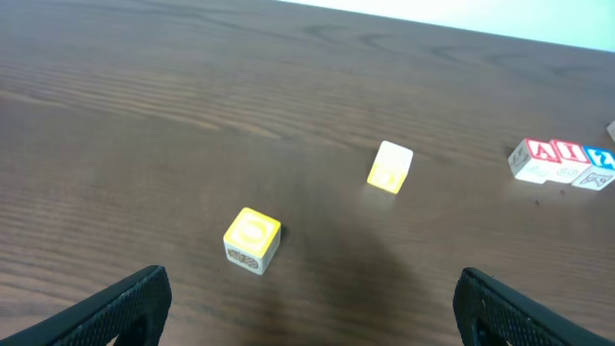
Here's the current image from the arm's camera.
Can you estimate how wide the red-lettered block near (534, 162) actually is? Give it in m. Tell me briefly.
Close to 0.042 m.

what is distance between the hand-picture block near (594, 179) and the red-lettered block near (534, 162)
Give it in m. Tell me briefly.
About 0.070 m, straight-line.

